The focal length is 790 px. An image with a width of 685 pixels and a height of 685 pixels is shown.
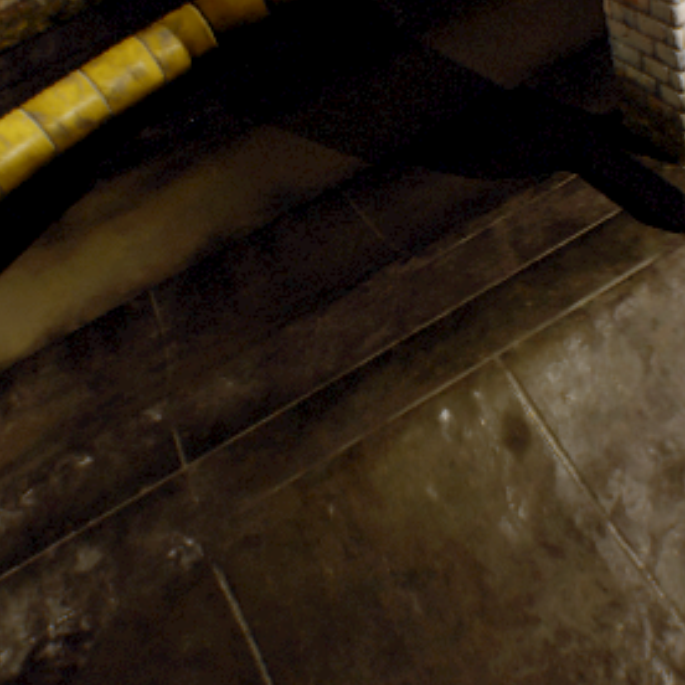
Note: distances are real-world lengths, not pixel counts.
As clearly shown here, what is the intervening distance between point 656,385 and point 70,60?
18.1 ft

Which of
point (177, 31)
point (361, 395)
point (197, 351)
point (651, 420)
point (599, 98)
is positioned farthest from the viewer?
point (177, 31)

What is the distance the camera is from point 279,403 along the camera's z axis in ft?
10.9

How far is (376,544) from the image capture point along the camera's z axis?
9.66ft

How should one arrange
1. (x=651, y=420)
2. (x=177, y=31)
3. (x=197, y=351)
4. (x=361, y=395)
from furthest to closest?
(x=177, y=31) > (x=197, y=351) > (x=361, y=395) > (x=651, y=420)

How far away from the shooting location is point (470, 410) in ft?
9.87

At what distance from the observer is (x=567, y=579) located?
2.79 m

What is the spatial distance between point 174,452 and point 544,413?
4.86ft

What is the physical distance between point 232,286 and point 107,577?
69.8 inches

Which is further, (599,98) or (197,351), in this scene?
(599,98)

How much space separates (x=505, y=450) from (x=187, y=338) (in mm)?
1912

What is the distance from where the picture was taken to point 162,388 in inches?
148

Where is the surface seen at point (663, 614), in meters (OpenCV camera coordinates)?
(1.04, 0.85, 2.65)

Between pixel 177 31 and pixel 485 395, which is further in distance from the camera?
pixel 177 31

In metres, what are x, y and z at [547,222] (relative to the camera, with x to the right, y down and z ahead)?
(0.92, -0.55, 3.43)

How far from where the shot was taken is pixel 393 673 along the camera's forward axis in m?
2.80

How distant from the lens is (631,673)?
2594 mm

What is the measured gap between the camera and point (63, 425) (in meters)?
4.03

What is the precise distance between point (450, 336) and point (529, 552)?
859 millimetres

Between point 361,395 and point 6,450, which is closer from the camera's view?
point 361,395

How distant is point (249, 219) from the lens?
5019 millimetres

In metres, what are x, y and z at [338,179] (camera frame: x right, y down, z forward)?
(-0.01, -1.06, 4.97)

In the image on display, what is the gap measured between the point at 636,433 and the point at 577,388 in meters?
0.26
